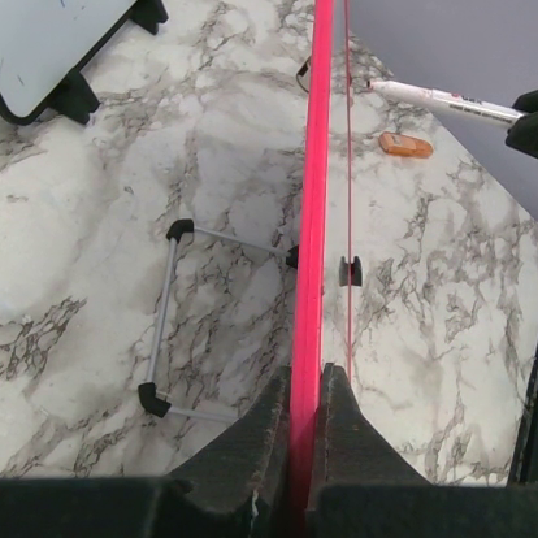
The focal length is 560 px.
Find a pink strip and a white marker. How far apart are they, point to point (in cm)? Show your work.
Pink strip: at (313, 196), depth ≈ 13.8 cm
White marker: at (439, 100), depth ≈ 26.2 cm
Gap across the image ≈ 8.8 cm
Depth gap = 26.2 - 13.8 = 12.4 cm
Distance = √(gap across the image² + depth gap²) = √(8.8² + 12.4²) = 15.2 cm
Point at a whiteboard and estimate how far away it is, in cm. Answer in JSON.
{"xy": [30, 31], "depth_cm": 36.4}
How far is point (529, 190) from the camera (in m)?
0.816
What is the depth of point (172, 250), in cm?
41.8
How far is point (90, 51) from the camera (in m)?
0.434
